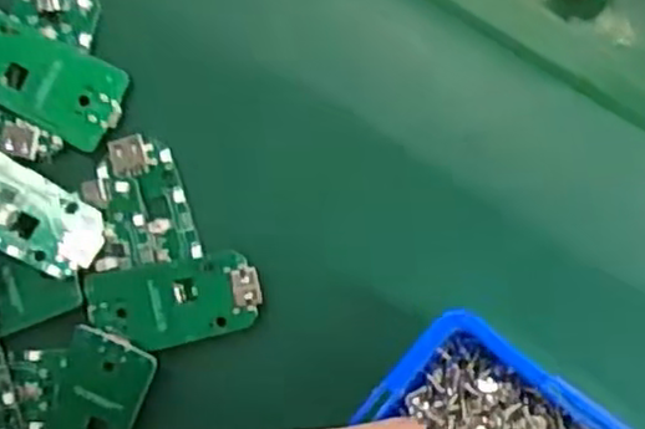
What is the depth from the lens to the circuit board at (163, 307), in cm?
31.3
